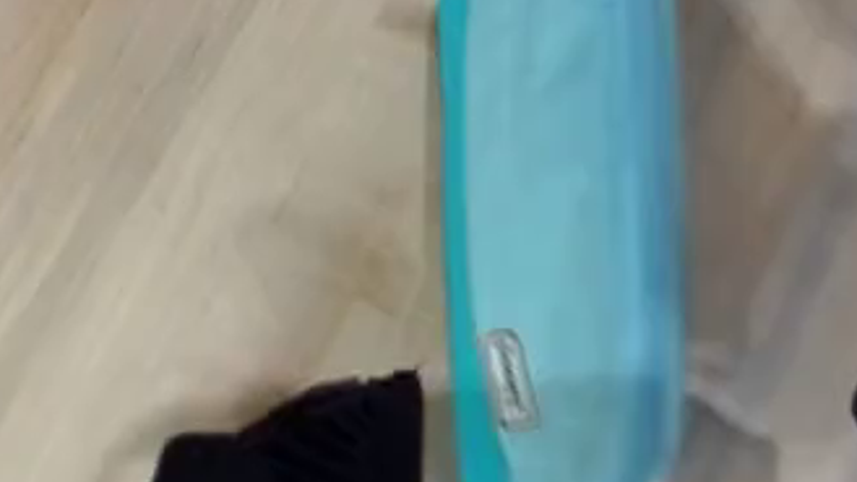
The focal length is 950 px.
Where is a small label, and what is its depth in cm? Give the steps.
Pixel: (511, 381)
Endpoints: (497, 330), (519, 432)
Size in pixels = √((519 − 497)² + (432 − 330)²) = 104 px
True size ≈ 3.5 cm
Distance = focal length × true size ÷ size in pixels = 950 × 3.5 ÷ 104 = 32.0 cm
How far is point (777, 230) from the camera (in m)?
0.373
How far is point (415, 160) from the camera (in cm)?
37.1
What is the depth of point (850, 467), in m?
0.360
